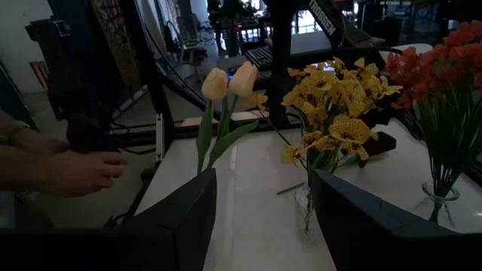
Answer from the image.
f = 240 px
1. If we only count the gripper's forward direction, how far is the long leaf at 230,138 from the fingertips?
193 mm
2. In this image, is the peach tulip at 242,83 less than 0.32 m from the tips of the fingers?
yes
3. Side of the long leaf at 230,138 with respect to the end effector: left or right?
left
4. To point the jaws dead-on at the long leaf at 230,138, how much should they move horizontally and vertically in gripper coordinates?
27 mm to the left, 57 mm down
